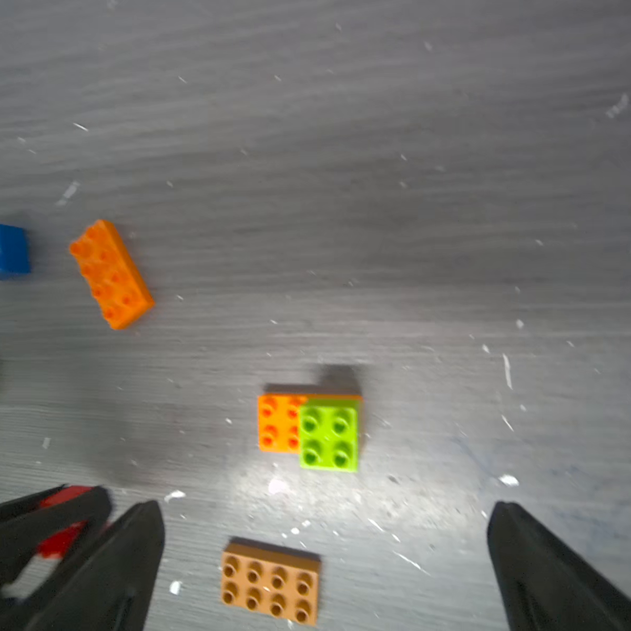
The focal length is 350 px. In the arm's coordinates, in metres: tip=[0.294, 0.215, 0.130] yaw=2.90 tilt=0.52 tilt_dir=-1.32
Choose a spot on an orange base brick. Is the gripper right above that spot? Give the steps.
Orange base brick: pixel (277, 424)
Going straight down, the gripper lands at: (390, 409)
Gap right in the image ≈ -0.066 m
Gap up in the image ≈ -0.010 m
Image right, in the arm's axes = (cos(yaw), sin(yaw)) = (cos(2.90), sin(2.90)) = (-0.971, 0.239)
Image up, in the arm's axes = (-sin(yaw), cos(yaw)) = (-0.239, -0.971)
Move = gap right * image right + gap up * image up = -0.066 * (-0.971, 0.239) + (-0.010) * (-0.239, -0.971) = (0.066, -0.006) m
Goal = tip + move = (0.294, 0.215) + (0.066, -0.006) = (0.360, 0.209) m
Length of the move = sqrt(0.066^2 + (-0.006)^2) = 0.066 m
Lined up (within 0.02 m)? 0.066 >= 0.02, so no
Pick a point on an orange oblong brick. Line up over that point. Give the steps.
Orange oblong brick: pixel (112, 274)
Going straight down, the gripper lands at: (390, 409)
Gap right in the image ≈ -0.181 m
Gap up in the image ≈ 0.075 m
Image right, in the arm's axes = (cos(yaw), sin(yaw)) = (cos(2.90), sin(2.90)) = (-0.971, 0.239)
Image up, in the arm's axes = (-sin(yaw), cos(yaw)) = (-0.239, -0.971)
Move = gap right * image right + gap up * image up = -0.181 * (-0.971, 0.239) + 0.075 * (-0.239, -0.971) = (0.158, -0.116) m
Goal = tip + move = (0.294, 0.215) + (0.158, -0.116) = (0.452, 0.099) m
Length of the move = sqrt(0.158^2 + (-0.116)^2) = 0.196 m
Lined up before the move (within 0.02 m)? 0.196 >= 0.02, so no
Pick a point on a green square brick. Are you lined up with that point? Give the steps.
Green square brick: pixel (330, 434)
Going straight down, the gripper lands at: (390, 409)
Gap right in the image ≈ -0.028 m
Gap up in the image ≈ -0.008 m
Image right, in the arm's axes = (cos(yaw), sin(yaw)) = (cos(2.90), sin(2.90)) = (-0.971, 0.239)
Image up, in the arm's axes = (-sin(yaw), cos(yaw)) = (-0.239, -0.971)
Move = gap right * image right + gap up * image up = -0.028 * (-0.971, 0.239) + (-0.008) * (-0.239, -0.971) = (0.029, 0.001) m
Goal = tip + move = (0.294, 0.215) + (0.029, 0.001) = (0.323, 0.216) m
Length of the move = sqrt(0.029^2 + 0.001^2) = 0.029 m
Lined up (within 0.02 m)? 0.029 >= 0.02, so no
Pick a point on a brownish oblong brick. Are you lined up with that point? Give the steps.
Brownish oblong brick: pixel (271, 581)
Going straight down, the gripper lands at: (390, 409)
Gap right in the image ≈ -0.071 m
Gap up in the image ≈ -0.102 m
Image right, in the arm's axes = (cos(yaw), sin(yaw)) = (cos(2.90), sin(2.90)) = (-0.971, 0.239)
Image up, in the arm's axes = (-sin(yaw), cos(yaw)) = (-0.239, -0.971)
Move = gap right * image right + gap up * image up = -0.071 * (-0.971, 0.239) + (-0.102) * (-0.239, -0.971) = (0.093, 0.082) m
Goal = tip + move = (0.294, 0.215) + (0.093, 0.082) = (0.387, 0.297) m
Length of the move = sqrt(0.093^2 + 0.082^2) = 0.124 m
Lined up (within 0.02 m)? 0.124 >= 0.02, so no
